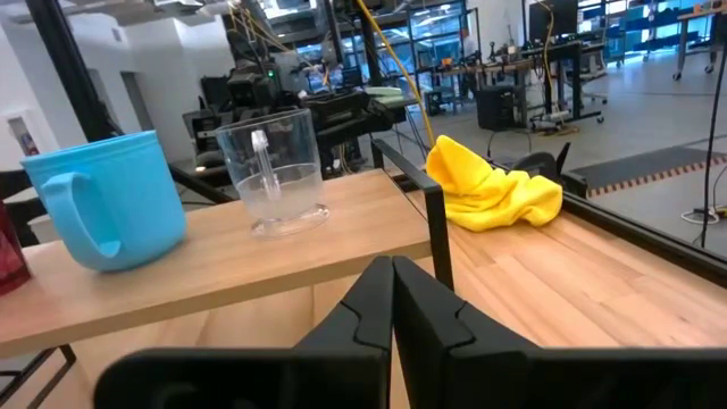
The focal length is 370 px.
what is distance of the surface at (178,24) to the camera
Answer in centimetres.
387.8 centimetres
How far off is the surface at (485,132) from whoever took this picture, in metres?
3.441 metres
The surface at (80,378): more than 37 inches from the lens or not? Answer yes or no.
no
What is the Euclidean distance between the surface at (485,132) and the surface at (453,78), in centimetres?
94.2 centimetres
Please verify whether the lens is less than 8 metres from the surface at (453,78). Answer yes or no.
yes
